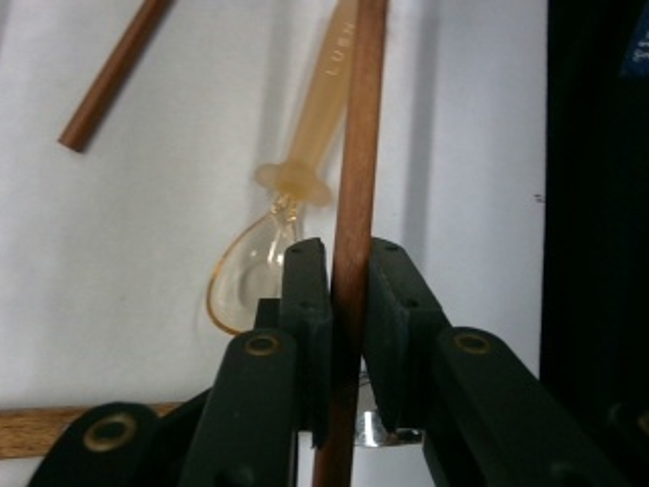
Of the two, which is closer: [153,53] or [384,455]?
[384,455]

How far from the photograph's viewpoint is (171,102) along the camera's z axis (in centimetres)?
16.8

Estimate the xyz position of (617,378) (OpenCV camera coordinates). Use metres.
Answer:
(0.101, 0.047, 0.155)

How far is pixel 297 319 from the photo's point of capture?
0.076 m

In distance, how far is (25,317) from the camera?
15.5cm

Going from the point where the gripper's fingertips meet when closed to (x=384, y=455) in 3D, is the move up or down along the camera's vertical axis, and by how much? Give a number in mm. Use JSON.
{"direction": "down", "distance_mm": 59}

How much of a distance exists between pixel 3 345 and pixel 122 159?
3.17 inches

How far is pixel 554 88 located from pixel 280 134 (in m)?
0.121

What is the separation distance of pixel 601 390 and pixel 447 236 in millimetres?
75

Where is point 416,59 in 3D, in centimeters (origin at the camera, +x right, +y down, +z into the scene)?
(3.4, -6.9, 16.6)

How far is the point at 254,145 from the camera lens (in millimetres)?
163

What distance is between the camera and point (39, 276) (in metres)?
0.157

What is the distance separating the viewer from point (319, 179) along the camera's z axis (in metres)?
0.149

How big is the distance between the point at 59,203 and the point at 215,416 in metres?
0.144

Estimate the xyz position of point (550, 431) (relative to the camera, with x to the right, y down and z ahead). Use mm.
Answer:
(26, 22, 52)

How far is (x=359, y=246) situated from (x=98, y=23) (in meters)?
0.159

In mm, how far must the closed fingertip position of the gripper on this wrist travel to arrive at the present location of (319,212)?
47

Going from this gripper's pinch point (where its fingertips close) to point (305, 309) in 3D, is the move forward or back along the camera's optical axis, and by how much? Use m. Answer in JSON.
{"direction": "back", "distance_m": 0.037}

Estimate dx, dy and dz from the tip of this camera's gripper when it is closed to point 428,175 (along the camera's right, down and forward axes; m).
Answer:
(0.032, -0.032, 0.043)

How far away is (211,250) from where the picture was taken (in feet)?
0.512

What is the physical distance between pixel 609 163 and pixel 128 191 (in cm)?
18.3

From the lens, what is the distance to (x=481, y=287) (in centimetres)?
14.9

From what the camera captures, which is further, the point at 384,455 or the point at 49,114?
the point at 49,114

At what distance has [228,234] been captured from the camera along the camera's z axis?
157mm

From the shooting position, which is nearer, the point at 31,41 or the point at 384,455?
the point at 384,455
